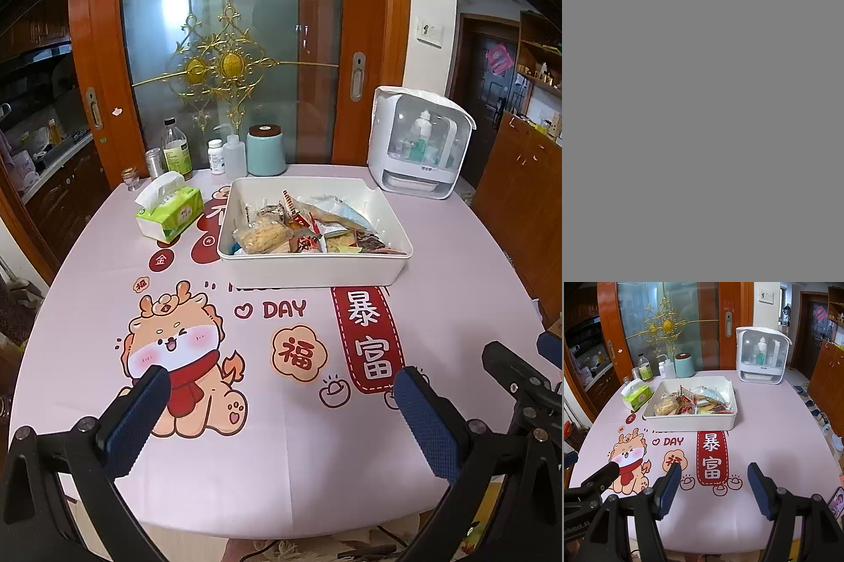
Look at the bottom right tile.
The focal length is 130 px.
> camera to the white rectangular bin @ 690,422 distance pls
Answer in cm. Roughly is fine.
approx. 42 centimeters
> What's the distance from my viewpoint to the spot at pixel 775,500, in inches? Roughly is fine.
approx. 3 inches
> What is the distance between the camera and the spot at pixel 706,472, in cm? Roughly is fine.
approx. 36 centimeters
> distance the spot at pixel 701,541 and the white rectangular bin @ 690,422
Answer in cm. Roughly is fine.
approx. 35 centimeters
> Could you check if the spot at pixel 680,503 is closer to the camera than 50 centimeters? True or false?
true
